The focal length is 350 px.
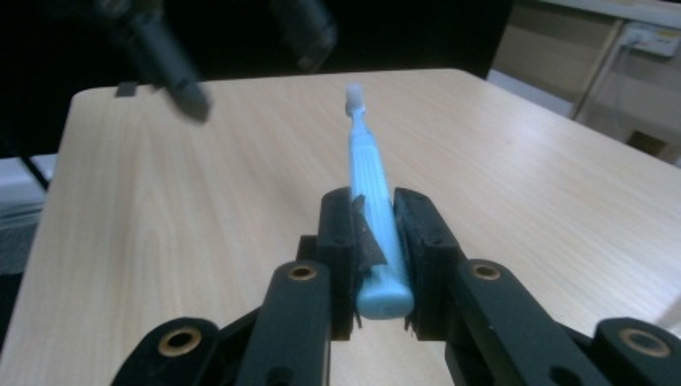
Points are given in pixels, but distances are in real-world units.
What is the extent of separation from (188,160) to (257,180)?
2.83 inches

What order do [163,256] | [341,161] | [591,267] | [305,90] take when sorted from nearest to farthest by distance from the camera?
[163,256] < [591,267] < [341,161] < [305,90]

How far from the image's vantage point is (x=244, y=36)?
0.846 m

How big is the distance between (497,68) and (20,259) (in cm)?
200.9

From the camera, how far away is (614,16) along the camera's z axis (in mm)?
1263

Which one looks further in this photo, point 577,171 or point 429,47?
point 429,47

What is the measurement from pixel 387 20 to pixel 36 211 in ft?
4.522

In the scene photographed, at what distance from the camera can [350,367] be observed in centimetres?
17.2

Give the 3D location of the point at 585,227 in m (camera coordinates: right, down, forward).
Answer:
(0.199, 0.028, 0.282)

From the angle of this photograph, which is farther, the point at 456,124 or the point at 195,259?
the point at 456,124

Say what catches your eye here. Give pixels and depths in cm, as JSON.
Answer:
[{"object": "toothbrush", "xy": [367, 153], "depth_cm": 15.4}]

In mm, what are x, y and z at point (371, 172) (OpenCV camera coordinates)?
(12, -7, 129)

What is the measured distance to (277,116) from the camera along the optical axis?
15.78 inches

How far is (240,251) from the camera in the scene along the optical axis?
0.750 feet

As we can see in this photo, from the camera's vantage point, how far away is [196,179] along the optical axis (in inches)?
11.43

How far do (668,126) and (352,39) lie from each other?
115.7cm

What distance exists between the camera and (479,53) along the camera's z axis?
1276mm

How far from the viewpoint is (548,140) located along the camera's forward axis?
0.413 meters
